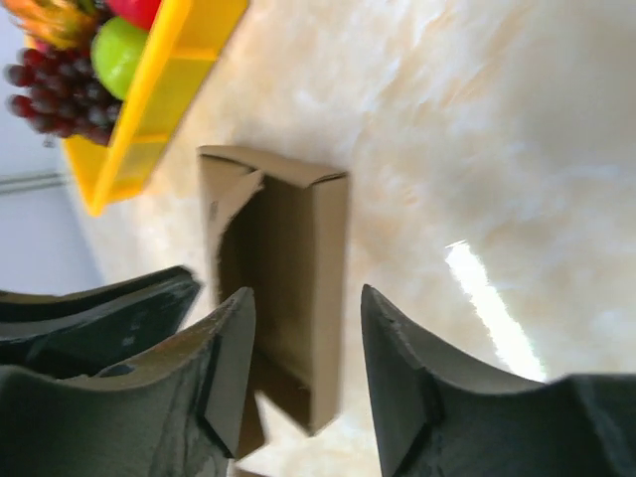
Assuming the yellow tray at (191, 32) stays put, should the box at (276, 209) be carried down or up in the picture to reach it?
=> up
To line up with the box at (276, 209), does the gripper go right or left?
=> left
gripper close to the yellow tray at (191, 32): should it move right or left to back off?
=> right
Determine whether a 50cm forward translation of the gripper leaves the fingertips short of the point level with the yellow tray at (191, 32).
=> no
